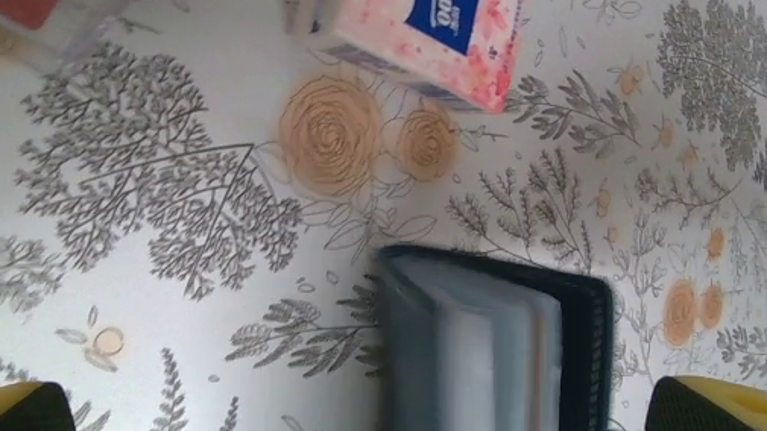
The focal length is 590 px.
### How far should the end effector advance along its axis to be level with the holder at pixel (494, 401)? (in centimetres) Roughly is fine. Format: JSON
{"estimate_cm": 4}

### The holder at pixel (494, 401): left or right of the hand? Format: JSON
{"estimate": "right"}

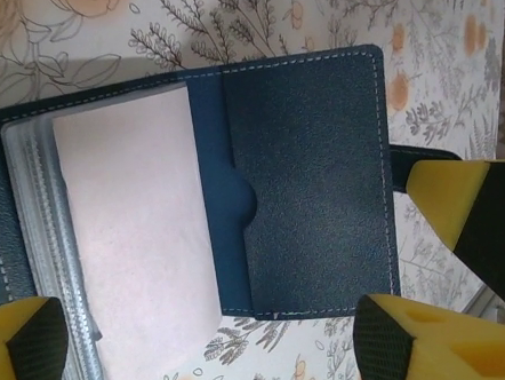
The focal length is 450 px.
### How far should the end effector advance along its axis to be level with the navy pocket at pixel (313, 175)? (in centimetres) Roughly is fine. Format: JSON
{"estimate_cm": 8}

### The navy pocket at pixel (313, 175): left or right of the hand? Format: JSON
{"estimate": "right"}

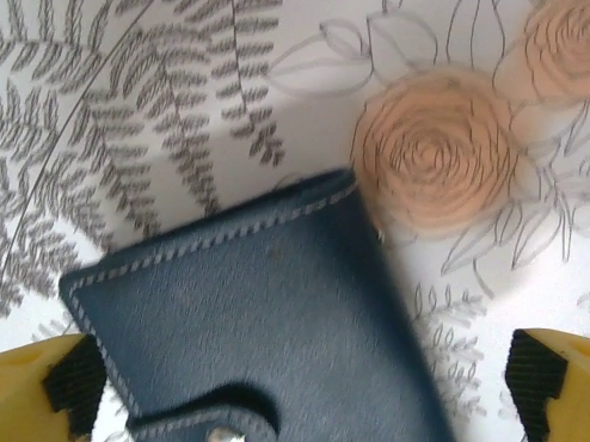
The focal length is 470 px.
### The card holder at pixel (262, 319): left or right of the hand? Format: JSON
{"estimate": "left"}

